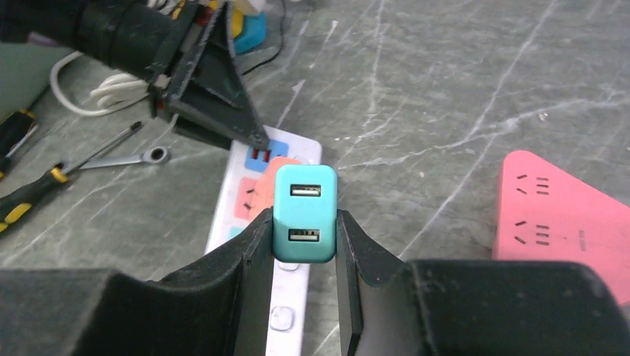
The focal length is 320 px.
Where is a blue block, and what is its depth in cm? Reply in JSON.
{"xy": [304, 199], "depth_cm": 13.0}
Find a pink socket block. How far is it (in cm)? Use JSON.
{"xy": [563, 222], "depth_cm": 23.5}
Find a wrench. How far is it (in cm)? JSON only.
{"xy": [156, 156], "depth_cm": 35.9}
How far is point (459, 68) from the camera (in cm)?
36.7
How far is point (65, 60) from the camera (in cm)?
44.6
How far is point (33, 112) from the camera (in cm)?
42.4
